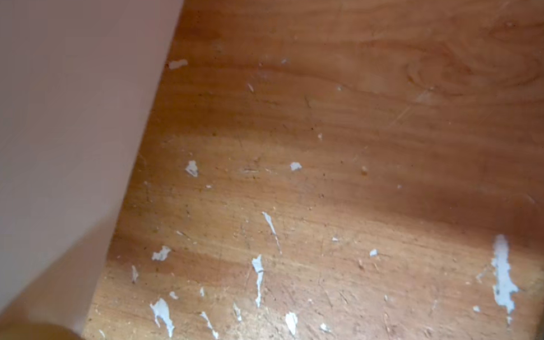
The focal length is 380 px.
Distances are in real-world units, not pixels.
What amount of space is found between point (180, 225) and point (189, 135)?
4.0 centimetres

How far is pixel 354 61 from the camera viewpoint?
0.15 metres

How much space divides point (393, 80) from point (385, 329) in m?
0.09

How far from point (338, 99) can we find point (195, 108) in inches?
2.58

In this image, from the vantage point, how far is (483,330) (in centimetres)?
13.1

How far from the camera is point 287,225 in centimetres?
16.4

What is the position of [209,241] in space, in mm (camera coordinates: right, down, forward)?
(-28, 32, 180)

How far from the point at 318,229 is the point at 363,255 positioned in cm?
2.2

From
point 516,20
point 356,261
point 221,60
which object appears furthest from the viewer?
point 221,60

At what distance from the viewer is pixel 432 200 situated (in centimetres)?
13.8

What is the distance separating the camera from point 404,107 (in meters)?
0.14

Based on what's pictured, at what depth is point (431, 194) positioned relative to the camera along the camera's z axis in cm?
13.8

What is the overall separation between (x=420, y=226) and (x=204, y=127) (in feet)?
0.33

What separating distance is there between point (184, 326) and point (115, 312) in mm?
43

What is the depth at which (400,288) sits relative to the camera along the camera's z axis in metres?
0.14

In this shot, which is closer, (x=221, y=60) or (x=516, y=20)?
(x=516, y=20)

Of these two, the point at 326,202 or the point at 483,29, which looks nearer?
the point at 483,29

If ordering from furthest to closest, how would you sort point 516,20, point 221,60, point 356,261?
point 221,60 → point 356,261 → point 516,20

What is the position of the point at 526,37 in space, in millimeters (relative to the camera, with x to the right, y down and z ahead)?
(87, -42, 124)

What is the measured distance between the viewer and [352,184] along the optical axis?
0.15 metres

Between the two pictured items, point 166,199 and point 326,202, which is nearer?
point 326,202

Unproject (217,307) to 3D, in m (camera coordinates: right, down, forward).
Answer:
(-0.026, 0.063, 0.181)

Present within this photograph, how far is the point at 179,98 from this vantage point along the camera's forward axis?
7.17 inches
